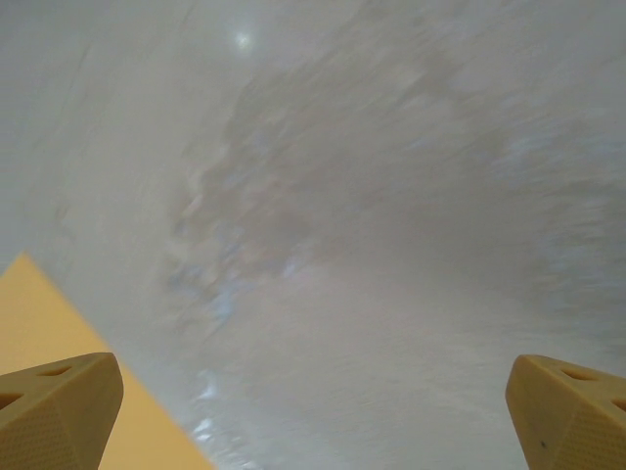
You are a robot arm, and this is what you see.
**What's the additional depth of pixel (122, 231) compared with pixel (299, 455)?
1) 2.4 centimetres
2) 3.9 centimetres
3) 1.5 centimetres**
2)

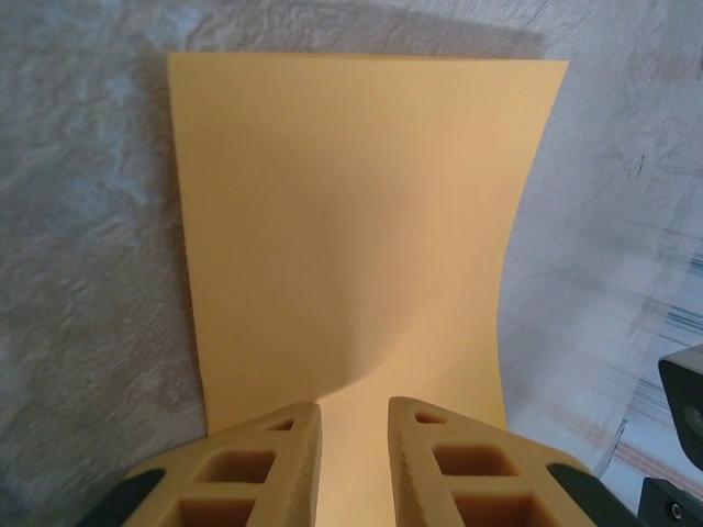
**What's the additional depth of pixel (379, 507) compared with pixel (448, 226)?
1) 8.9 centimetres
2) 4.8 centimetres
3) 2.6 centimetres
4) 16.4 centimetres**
3)

